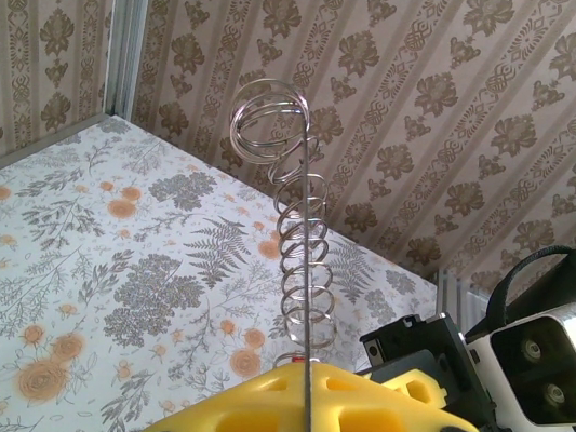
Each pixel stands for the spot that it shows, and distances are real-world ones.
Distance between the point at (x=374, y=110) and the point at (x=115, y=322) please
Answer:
around 51.6 centimetres
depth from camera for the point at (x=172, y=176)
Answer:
around 75.3 centimetres
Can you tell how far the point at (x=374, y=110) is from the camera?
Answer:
around 71.9 centimetres
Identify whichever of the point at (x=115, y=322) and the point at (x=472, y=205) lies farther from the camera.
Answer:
the point at (x=472, y=205)
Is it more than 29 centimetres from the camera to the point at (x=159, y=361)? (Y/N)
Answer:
Y
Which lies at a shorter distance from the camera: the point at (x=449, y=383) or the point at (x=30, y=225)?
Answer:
the point at (x=449, y=383)
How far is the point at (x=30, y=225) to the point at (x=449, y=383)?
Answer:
around 56.7 centimetres
